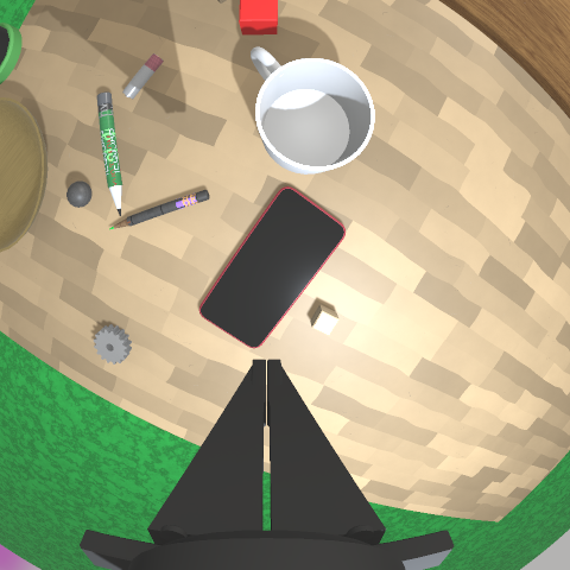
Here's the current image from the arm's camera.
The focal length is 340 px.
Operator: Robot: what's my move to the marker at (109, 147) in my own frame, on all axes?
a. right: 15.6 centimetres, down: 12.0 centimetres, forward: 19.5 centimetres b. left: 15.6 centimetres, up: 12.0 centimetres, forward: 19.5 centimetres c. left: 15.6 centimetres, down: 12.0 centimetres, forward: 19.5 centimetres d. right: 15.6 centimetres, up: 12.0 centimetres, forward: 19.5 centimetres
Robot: b
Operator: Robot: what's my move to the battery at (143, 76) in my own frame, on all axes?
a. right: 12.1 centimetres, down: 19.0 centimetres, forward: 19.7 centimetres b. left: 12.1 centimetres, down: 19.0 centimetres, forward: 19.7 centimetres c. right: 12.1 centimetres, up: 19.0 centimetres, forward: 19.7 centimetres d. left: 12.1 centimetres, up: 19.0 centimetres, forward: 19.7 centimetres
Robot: d
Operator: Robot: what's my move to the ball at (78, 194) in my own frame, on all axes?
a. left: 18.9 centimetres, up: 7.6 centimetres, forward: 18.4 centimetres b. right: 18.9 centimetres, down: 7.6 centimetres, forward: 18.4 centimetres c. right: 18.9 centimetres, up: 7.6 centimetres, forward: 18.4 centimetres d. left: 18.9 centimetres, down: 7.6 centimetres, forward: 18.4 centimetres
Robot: a
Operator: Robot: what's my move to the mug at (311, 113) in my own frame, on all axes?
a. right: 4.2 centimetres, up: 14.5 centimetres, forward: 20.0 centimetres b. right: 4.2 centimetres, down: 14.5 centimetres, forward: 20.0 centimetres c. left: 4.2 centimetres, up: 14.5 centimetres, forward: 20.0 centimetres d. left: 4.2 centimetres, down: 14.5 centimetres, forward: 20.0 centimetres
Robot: a
